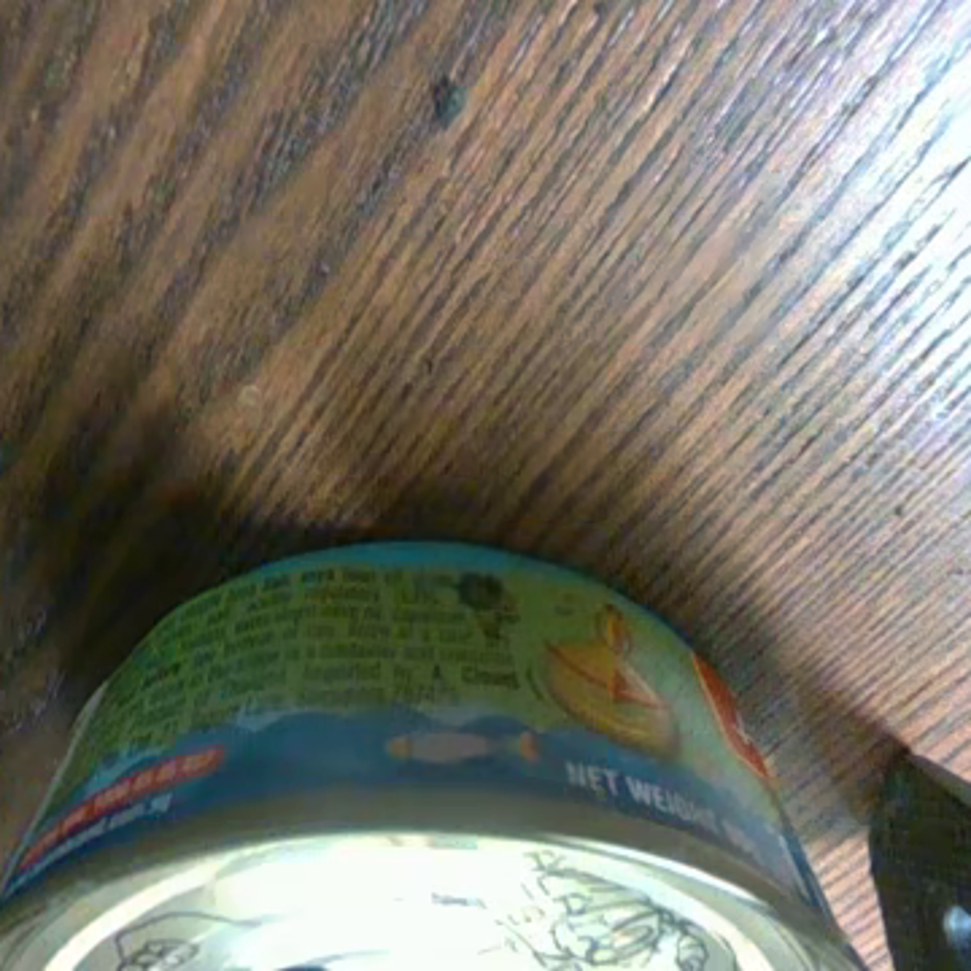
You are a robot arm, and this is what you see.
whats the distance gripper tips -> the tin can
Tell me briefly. The tin can lies roughly 0.044 m from the fingertips.
